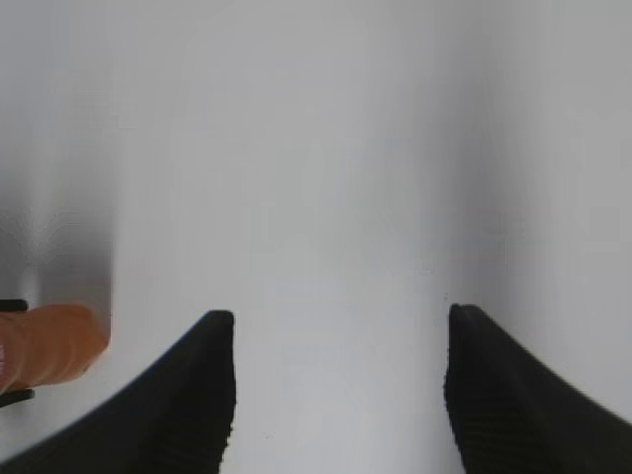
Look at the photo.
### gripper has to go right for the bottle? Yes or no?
no

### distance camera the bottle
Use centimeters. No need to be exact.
about 38 cm

